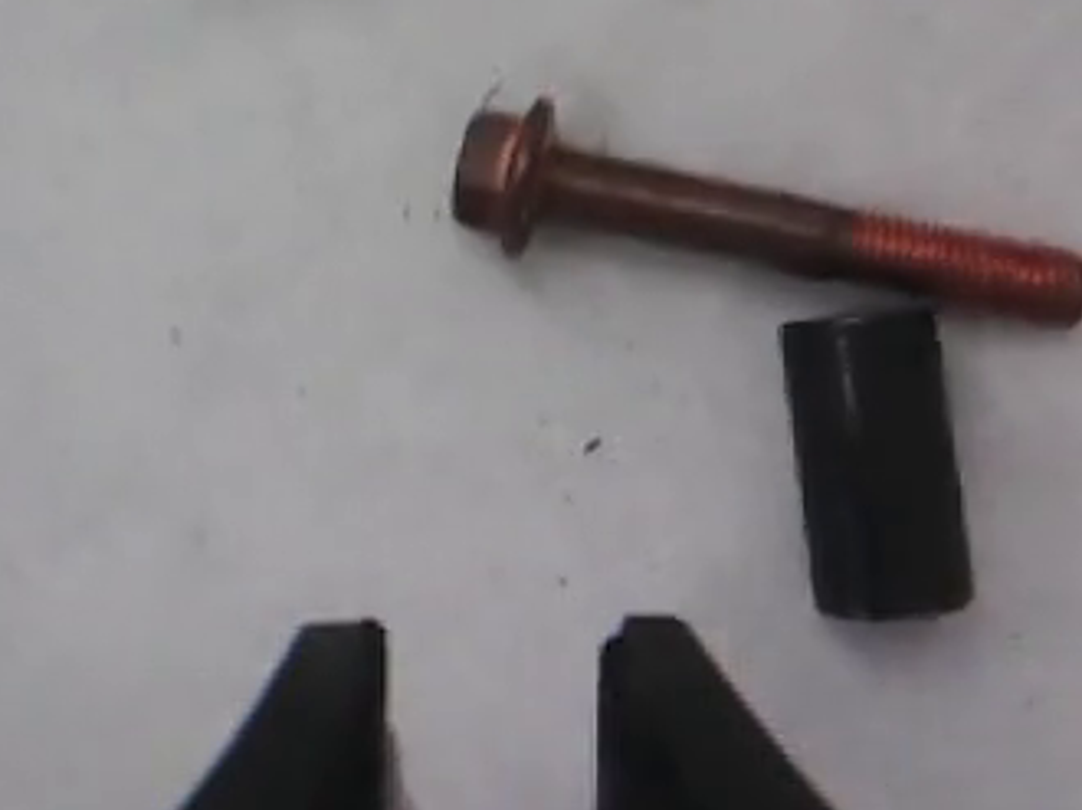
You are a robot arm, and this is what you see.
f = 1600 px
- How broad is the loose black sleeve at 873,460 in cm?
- 1.8 centimeters
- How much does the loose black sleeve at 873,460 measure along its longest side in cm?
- 3.4 centimeters
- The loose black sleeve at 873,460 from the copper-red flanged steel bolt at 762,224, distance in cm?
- 3.0 centimeters
